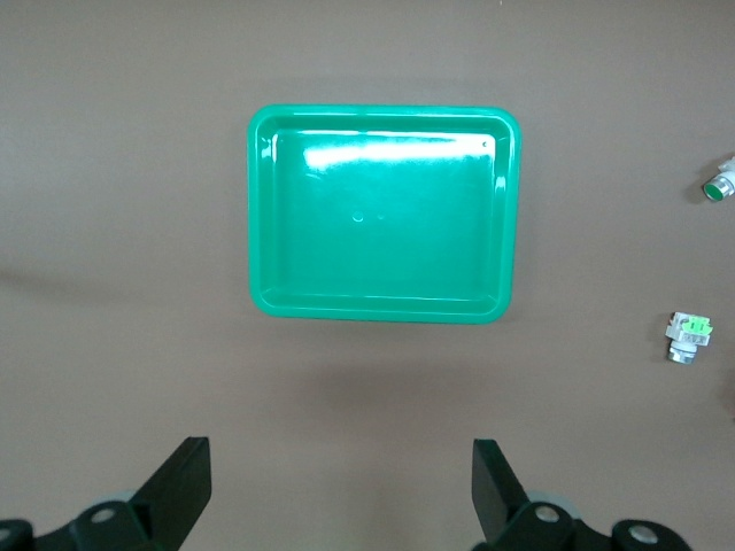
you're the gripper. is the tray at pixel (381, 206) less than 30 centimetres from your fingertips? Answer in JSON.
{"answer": false}
